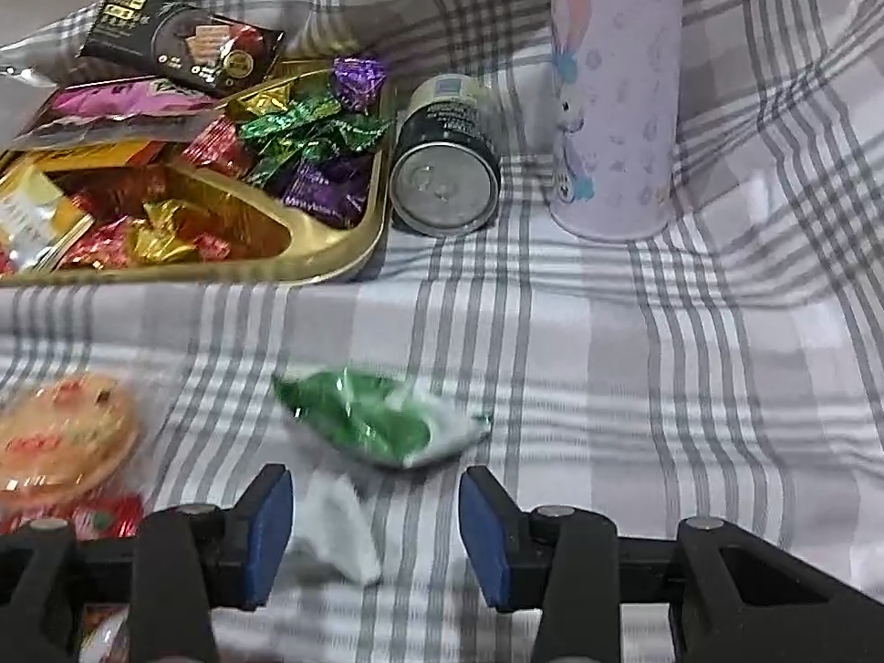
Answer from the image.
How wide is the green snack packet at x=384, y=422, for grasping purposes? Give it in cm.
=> 3.0 cm
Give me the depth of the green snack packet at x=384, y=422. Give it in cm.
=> 22.8 cm
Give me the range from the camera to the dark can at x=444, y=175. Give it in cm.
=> 33.3 cm
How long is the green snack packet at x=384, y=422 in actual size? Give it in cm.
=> 7.2 cm
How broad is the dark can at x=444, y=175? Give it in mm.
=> 49 mm
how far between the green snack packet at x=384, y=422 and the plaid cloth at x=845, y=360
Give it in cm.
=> 19.7 cm
